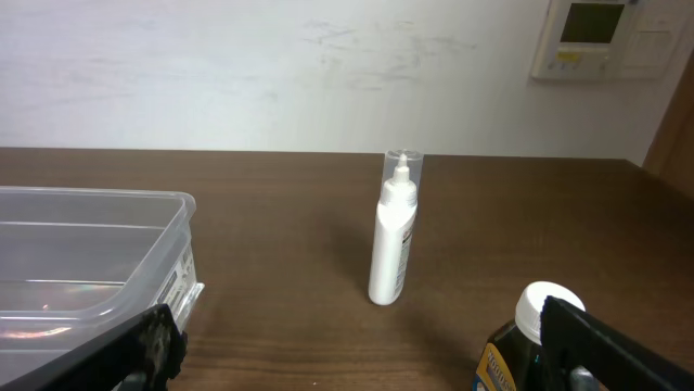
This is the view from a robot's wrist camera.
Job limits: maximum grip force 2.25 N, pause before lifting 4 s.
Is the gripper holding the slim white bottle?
No, not touching it
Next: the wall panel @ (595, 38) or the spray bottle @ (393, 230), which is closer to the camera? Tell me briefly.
Should be the spray bottle.
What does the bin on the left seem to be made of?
It seems to be made of clear plastic.
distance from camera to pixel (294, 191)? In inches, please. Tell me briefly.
Estimated at 19.7 in.
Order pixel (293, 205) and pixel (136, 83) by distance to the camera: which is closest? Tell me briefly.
Going with pixel (293, 205).
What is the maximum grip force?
2.25 N
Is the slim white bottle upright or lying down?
The slim white bottle is standing upright.
